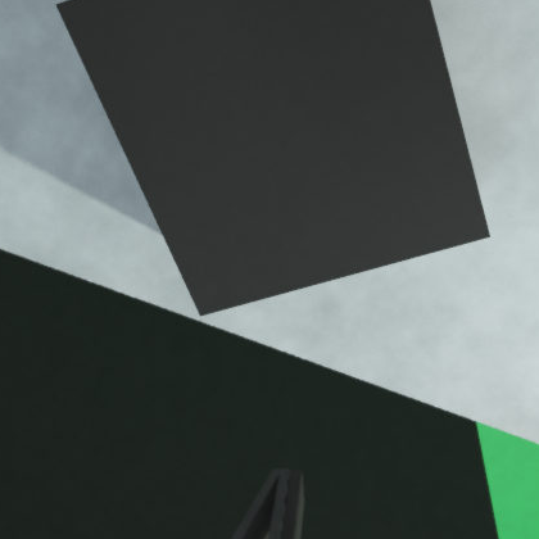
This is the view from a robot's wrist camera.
How far ahead along the tool axis is the spot at pixel x=457, y=5 from the TCP? A rough figure will do. -> 32cm
Robot, how far are your fingertips from the box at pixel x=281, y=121? A rough figure will do. -> 26cm
Work out how far left or right the spot at pixel x=457, y=5 is from the claw. A rough figure will do. -> Right by 4cm
